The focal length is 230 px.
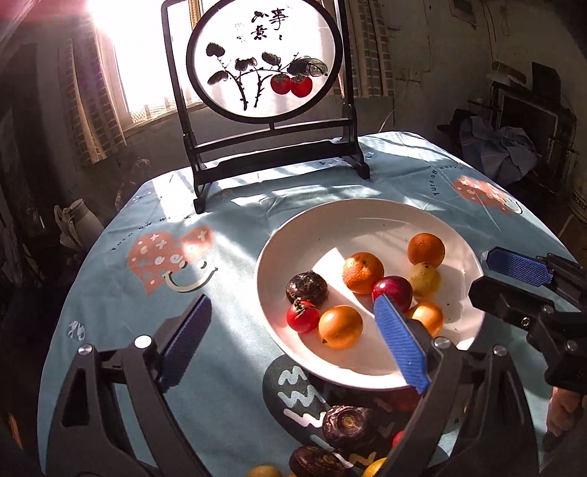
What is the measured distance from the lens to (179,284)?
0.27 metres

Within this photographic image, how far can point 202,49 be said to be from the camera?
1.006ft

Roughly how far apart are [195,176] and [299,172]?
0.23 meters

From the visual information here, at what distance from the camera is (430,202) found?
33.4cm

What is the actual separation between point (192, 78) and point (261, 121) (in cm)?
17.8

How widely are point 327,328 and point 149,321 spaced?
21.3cm

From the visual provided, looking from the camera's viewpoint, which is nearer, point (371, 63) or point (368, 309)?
point (368, 309)

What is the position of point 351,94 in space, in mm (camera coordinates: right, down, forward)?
(121, -297, 395)

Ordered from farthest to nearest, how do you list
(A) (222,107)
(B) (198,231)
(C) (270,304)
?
1. (A) (222,107)
2. (B) (198,231)
3. (C) (270,304)

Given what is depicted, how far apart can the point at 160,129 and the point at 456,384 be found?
3.931 ft

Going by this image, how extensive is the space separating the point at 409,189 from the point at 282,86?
1.012 feet

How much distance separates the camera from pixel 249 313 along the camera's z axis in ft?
0.77

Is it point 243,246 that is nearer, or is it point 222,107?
point 243,246

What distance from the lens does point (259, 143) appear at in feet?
3.12

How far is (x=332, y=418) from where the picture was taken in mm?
133

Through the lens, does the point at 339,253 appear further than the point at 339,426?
Yes

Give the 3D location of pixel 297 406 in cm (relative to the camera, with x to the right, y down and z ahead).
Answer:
(0.4, 14.3, 15.7)

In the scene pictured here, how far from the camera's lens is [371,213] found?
314 millimetres

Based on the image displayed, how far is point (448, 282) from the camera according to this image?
22.0 cm

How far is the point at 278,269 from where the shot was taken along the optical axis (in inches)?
10.12

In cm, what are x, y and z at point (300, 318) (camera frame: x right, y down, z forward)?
(0.6, 7.0, 19.0)

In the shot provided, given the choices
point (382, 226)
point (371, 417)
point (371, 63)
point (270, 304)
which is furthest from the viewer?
point (371, 63)

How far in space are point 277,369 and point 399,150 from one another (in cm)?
56.4
